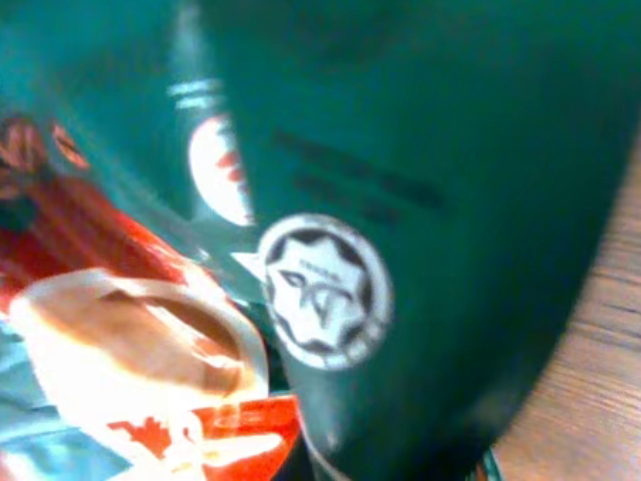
> From this vantage point, how far off is the spot at pixel [573, 9]?
(A) 8.8 centimeters
(B) 12.5 centimeters
A
> From this vantage point, how far off is the spot at pixel [502, 2]?
(A) 9.4 centimeters
(B) 18.5 centimeters
(C) 36.6 centimeters
(D) 72.3 centimeters
A
> From this vantage point, how far off is the spot at pixel [623, 54]?
(A) 2.8 centimeters
(B) 8.7 centimeters
(C) 15.4 centimeters
(D) 5.0 centimeters
B
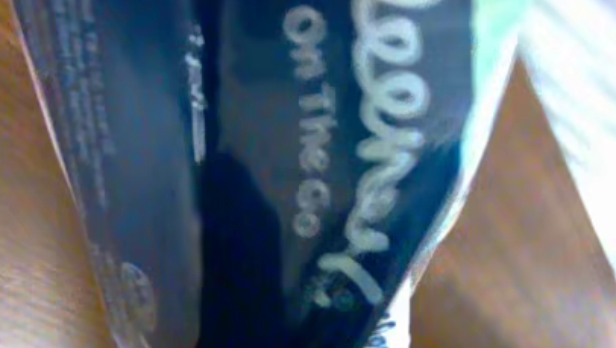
> From this vantage point, how far off is the spot at pixel [487, 183]?
(A) 13.0 centimeters
(B) 57.3 centimeters
(C) 6.2 centimeters
(D) 27.2 centimeters
D
> From this vantage point, how far off is the spot at pixel [29, 105]?
(A) 6.5 centimeters
(B) 23.8 centimeters
(C) 12.4 centimeters
C
> From this vantage point, how far off is the spot at pixel [475, 327]?
(A) 30.6 centimeters
(B) 8.4 centimeters
(C) 58.4 centimeters
(D) 16.1 centimeters
A
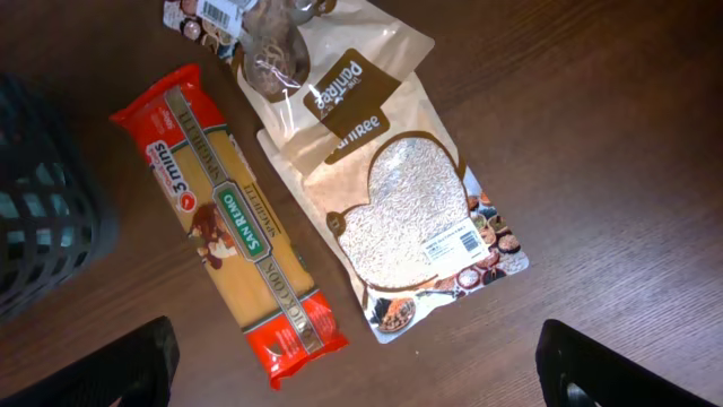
> From this vantage point, how far off is the spot at pixel [342, 111]?
(A) 59.6 centimeters
(B) 33.1 centimeters
B
> From this vantage point, how far off is the spot at pixel [68, 141]?
(A) 37.9 centimeters
(B) 25.4 centimeters
A
> From this vantage point, how far off is the spot at pixel [55, 328]?
(A) 40.4 centimeters
(B) 26.7 centimeters
(C) 11.6 centimeters
(D) 17.6 centimeters
A
